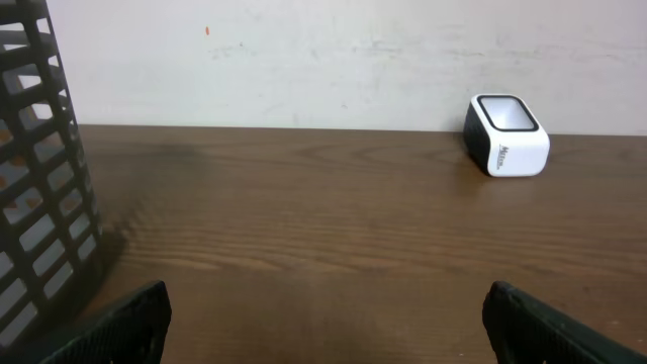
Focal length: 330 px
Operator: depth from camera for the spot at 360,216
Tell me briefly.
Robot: The depth is 39.5 cm.
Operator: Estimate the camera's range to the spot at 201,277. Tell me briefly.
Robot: The depth is 31.2 cm.
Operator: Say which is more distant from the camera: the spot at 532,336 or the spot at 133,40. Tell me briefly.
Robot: The spot at 133,40 is further away.
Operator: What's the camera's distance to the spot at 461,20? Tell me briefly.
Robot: Its depth is about 52.3 cm.
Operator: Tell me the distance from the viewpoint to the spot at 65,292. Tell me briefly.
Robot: 26.0 cm or so.
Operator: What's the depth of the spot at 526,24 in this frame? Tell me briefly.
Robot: Roughly 52.5 cm from the viewpoint.
